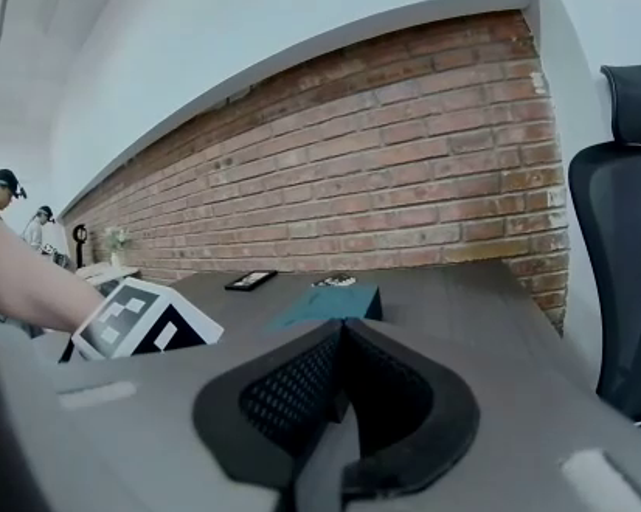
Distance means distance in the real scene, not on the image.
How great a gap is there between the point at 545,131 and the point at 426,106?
12.73 inches

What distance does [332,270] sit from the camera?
0.749m

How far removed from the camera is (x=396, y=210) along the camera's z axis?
0.606 meters

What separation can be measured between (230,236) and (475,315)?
851 millimetres

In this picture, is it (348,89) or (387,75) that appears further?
(348,89)

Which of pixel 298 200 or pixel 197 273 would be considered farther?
pixel 197 273

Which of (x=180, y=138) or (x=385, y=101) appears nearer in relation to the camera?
(x=385, y=101)

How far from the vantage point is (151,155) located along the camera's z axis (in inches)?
41.27

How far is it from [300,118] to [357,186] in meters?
0.286

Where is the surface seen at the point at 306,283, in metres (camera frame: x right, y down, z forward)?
(-0.042, 0.081, 0.707)

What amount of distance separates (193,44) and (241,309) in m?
0.924

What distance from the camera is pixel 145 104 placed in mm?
790

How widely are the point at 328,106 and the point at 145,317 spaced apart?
26.48 inches

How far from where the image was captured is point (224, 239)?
0.934 meters

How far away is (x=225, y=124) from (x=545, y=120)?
1.035 meters

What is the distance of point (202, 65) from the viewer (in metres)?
0.591

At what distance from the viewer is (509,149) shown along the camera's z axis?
427mm

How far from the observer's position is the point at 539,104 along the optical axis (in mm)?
351

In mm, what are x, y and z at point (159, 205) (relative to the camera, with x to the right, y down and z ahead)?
(-864, -231, 1111)

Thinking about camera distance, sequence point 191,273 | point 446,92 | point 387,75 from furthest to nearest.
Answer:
point 191,273 > point 387,75 > point 446,92

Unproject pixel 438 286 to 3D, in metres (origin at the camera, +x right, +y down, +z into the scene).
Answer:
(0.266, 0.077, 0.503)

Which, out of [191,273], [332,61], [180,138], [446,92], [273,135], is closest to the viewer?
[446,92]

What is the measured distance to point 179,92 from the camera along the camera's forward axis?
67.1cm
